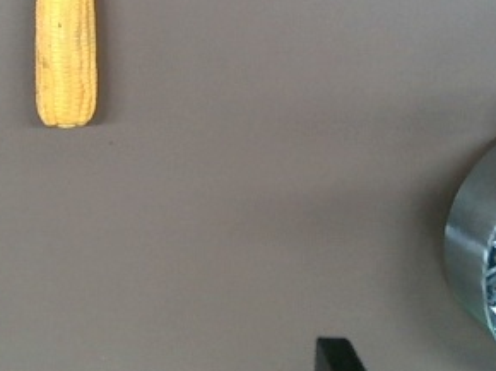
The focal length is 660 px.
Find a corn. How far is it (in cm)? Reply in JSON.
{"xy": [65, 28], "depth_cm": 52.2}
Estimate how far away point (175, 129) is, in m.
0.592
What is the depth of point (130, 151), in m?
0.594
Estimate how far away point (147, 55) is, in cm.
57.8
